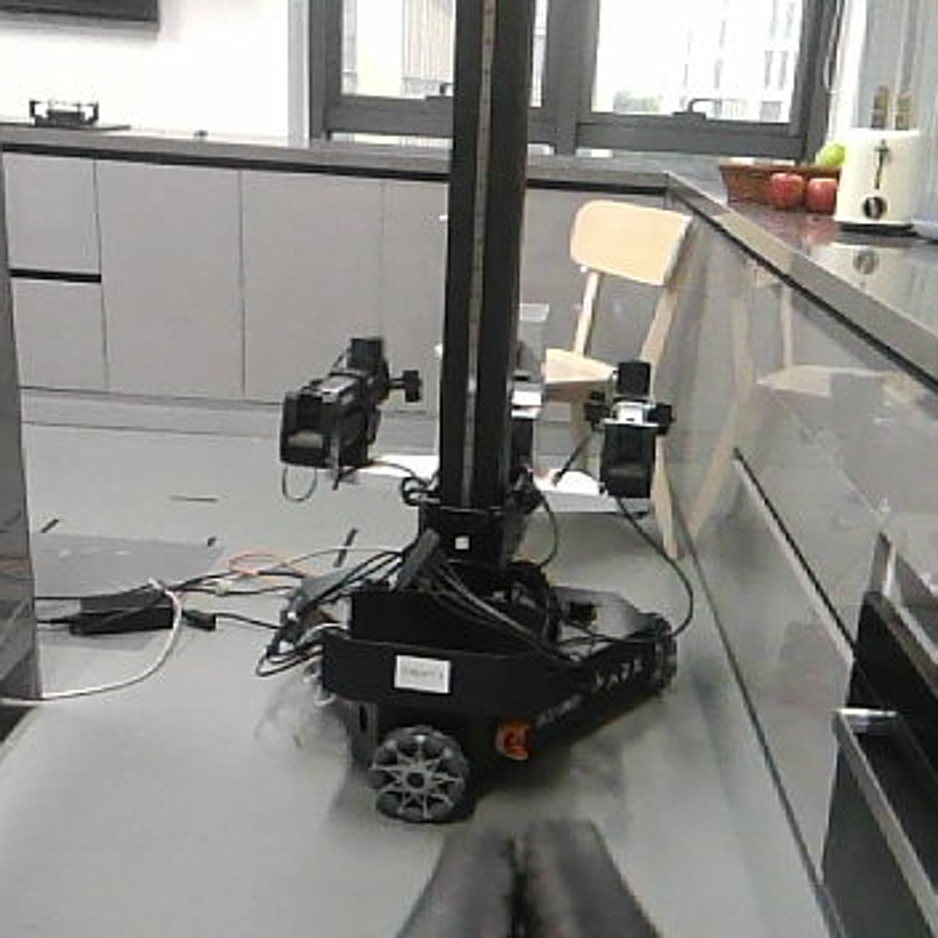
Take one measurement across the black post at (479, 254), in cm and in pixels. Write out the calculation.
Physical size ≈ 10.7 cm
Edge pixels: (449, 253), (518, 256)
Size in pixels = √((518 - 449)² + (256 - 253)²) = 69 px
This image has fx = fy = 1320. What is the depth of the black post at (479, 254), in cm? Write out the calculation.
Depth = focal length × physical size / size in pixels = 1320 × 10.7 / 69 = 204.7 cm
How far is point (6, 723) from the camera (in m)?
2.13
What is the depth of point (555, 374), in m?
2.57
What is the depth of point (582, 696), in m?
2.17
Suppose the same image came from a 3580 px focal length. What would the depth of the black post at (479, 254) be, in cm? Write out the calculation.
Depth = focal length × physical size / size in pixels = 3580 × 10.7 / 69 = 555.2 cm
